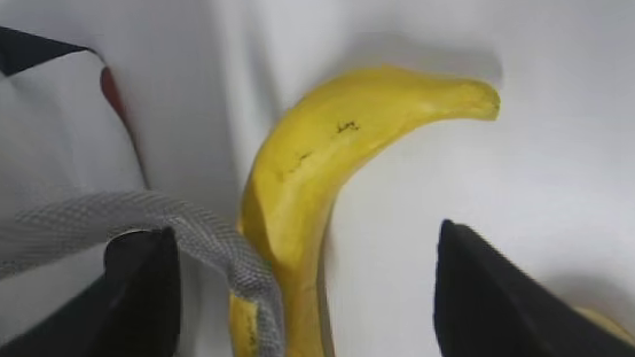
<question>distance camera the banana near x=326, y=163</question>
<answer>about 21.2cm</answer>
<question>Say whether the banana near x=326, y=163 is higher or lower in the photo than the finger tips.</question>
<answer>higher</answer>
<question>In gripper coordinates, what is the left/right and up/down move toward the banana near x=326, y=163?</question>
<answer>right: 0.9cm / down: 2.0cm</answer>
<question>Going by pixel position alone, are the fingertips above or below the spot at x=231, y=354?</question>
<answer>above</answer>
